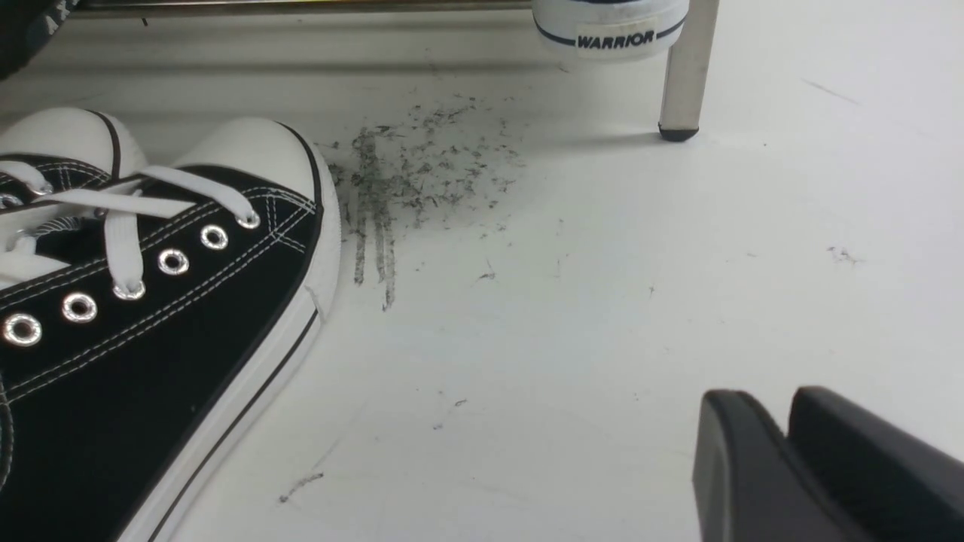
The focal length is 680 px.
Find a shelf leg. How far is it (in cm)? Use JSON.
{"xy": [685, 68], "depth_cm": 34.5}
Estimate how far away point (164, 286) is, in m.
0.22
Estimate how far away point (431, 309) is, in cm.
29.9
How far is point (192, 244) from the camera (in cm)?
23.3
